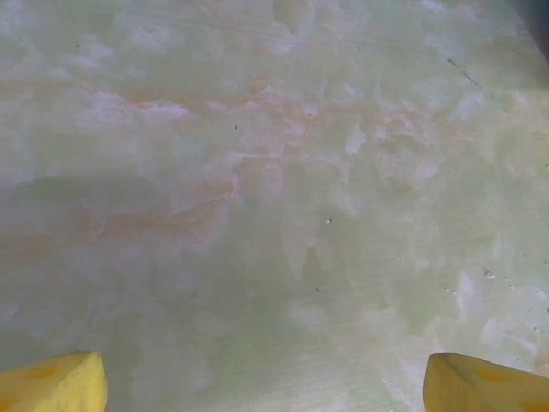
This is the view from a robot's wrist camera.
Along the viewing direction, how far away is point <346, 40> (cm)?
around 20.2 centimeters
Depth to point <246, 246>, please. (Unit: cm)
around 16.8 centimeters
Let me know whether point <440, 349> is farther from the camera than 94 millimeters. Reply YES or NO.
YES
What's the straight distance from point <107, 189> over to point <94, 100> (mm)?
around 34 millimeters
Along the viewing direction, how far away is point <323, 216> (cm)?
around 18.1 centimeters
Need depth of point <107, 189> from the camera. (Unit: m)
around 0.153 meters
